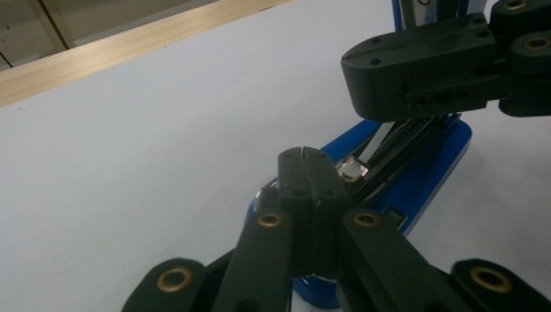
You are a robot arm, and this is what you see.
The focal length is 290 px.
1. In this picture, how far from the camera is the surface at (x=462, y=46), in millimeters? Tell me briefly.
Seen from the camera, the surface at (x=462, y=46) lies at a depth of 77mm.
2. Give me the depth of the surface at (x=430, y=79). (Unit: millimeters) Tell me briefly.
The distance from the camera to the surface at (x=430, y=79) is 84mm.
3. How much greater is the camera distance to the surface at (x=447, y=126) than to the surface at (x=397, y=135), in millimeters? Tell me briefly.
The depth of the surface at (x=447, y=126) exceeds that of the surface at (x=397, y=135) by 21mm.
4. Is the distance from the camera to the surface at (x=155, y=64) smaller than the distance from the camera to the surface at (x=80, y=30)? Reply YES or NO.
YES
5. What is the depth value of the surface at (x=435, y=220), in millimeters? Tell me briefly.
From the lens, the surface at (x=435, y=220) is about 138mm away.
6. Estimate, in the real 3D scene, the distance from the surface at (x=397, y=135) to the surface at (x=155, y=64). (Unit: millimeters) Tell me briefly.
The direct distance between the surface at (x=397, y=135) and the surface at (x=155, y=64) works out to 186mm.
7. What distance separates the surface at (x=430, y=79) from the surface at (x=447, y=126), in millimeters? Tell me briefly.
The vector from the surface at (x=430, y=79) to the surface at (x=447, y=126) has a length of 84mm.
